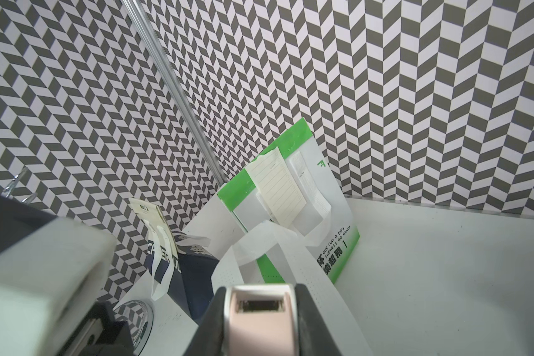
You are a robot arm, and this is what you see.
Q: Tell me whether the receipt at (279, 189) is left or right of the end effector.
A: right
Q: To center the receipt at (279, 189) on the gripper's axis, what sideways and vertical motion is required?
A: 4.6 centimeters right / 8.1 centimeters down
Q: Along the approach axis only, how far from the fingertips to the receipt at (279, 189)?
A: 23.4 centimeters
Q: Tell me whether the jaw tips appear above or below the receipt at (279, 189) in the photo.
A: below
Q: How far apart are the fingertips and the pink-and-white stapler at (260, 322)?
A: 3.3 centimeters
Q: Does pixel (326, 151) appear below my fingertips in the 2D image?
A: no
